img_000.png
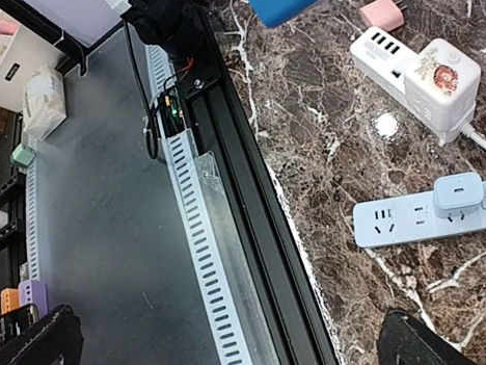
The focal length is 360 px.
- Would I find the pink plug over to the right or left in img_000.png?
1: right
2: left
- 1
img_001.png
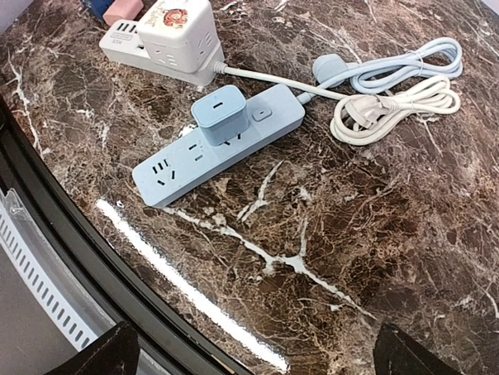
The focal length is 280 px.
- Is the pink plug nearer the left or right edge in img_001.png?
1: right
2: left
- 2
